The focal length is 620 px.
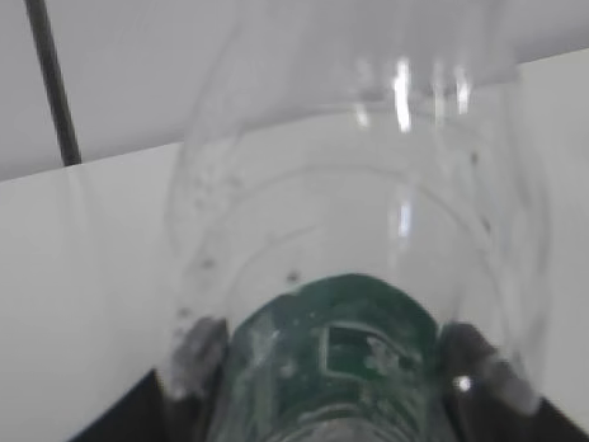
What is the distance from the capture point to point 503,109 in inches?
14.15

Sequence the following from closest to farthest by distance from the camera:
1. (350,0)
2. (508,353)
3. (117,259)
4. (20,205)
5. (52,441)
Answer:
(52,441) → (508,353) → (117,259) → (20,205) → (350,0)

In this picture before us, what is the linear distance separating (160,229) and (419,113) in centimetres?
16.7

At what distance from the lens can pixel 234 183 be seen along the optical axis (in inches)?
11.66

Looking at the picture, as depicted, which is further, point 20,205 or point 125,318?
point 20,205

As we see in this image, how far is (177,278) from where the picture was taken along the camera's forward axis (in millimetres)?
246

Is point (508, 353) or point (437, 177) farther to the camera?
point (437, 177)

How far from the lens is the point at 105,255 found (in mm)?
254

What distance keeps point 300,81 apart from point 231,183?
86 millimetres

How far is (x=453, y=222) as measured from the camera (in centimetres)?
27.5

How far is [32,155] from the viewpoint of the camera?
1.011 ft

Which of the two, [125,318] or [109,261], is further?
[109,261]

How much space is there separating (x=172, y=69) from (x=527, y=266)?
0.632ft

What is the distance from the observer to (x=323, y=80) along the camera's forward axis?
35.3 cm

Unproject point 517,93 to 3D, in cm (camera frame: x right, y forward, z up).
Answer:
(13.7, 37.5, 7.8)

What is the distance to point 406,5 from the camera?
14.13 inches

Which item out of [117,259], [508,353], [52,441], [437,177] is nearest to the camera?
[52,441]

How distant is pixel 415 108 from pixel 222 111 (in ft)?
0.366

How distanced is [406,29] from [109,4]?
173 millimetres

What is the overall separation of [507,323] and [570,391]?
0.107 ft

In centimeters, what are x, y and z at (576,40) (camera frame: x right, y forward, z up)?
(20.8, 44.6, 13.3)

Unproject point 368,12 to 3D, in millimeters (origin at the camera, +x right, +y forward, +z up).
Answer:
(42, 348, 119)

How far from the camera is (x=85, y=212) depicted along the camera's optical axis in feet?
0.906
